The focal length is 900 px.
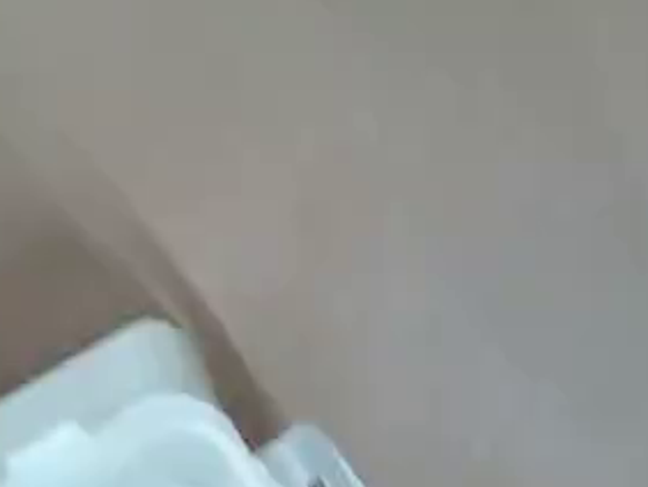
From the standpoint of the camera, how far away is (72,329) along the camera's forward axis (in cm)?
33.9

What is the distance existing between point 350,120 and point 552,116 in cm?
7.8

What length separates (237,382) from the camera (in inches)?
14.13

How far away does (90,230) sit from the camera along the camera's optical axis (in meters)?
0.333

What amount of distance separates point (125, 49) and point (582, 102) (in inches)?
6.86

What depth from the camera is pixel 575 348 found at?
0.388 meters

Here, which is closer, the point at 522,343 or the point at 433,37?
the point at 433,37

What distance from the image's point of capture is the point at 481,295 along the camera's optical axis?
37.4 cm

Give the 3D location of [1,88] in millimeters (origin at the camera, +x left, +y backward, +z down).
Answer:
(117, -314, -57)

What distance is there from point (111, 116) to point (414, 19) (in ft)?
0.381

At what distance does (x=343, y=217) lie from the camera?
1.161 feet

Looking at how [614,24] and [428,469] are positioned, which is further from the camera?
[428,469]

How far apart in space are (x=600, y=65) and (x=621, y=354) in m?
0.119

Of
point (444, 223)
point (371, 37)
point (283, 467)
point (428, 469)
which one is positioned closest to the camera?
point (283, 467)

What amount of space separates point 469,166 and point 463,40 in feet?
0.155

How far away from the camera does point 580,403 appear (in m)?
0.395

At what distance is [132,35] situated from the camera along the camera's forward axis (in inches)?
12.65

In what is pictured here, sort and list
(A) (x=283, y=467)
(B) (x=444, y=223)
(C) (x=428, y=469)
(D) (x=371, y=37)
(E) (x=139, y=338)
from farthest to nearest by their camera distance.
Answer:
1. (C) (x=428, y=469)
2. (B) (x=444, y=223)
3. (D) (x=371, y=37)
4. (E) (x=139, y=338)
5. (A) (x=283, y=467)

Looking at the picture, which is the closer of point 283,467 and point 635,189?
point 283,467

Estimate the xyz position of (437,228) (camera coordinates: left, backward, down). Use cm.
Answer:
(-4.3, -36.3, -0.5)

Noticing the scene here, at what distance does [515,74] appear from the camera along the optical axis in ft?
1.170

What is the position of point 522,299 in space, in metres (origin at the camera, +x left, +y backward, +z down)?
(-0.079, -0.378, 0.024)

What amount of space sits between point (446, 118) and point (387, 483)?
0.504ft
